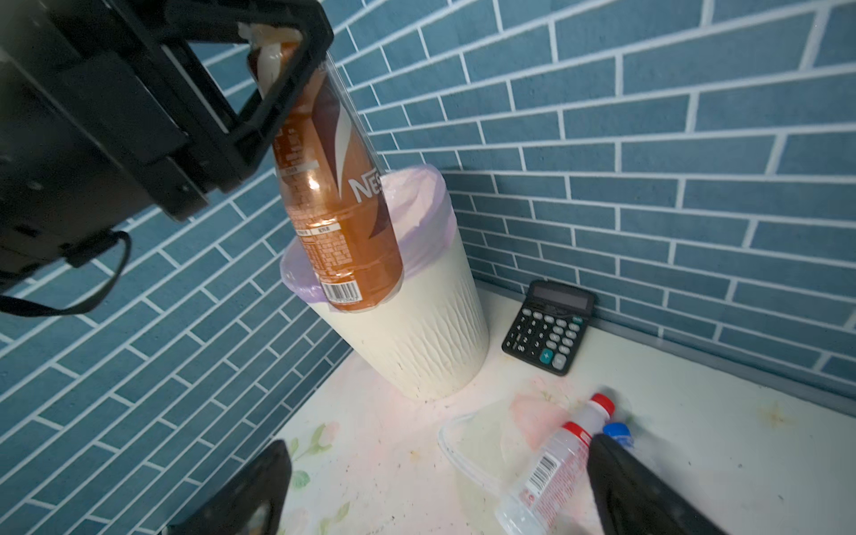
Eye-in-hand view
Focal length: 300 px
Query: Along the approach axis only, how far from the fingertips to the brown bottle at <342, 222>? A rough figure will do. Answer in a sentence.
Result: Ignoring sideways offset, the brown bottle at <342, 222> is ahead of the fingertips along the approach axis by 10 centimeters.
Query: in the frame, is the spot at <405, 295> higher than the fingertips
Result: Yes.
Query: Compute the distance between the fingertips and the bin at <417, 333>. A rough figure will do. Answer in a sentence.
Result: The separation between the fingertips and the bin at <417, 333> measures 33 centimeters.
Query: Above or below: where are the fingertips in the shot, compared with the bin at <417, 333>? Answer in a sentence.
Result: The fingertips appear below the bin at <417, 333> in the shot.
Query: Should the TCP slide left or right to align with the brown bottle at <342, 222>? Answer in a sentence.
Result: The brown bottle at <342, 222> lies to the gripper's left.
